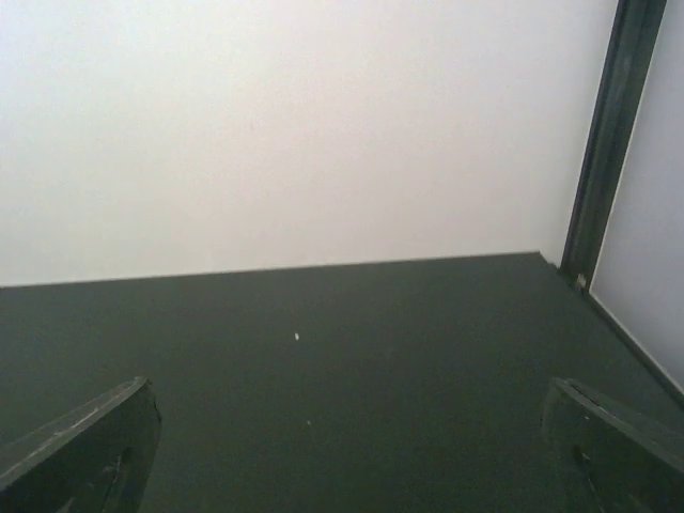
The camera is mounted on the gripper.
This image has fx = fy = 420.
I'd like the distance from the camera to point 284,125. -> It's about 47.3 centimeters away.
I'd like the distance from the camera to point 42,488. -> It's about 6.1 centimeters away.
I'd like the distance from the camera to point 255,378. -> It's about 38.6 centimeters away.
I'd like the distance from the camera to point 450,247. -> It's about 54.4 centimeters away.
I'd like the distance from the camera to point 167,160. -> It's about 49.3 centimeters away.
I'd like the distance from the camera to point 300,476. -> It's about 29.9 centimeters away.
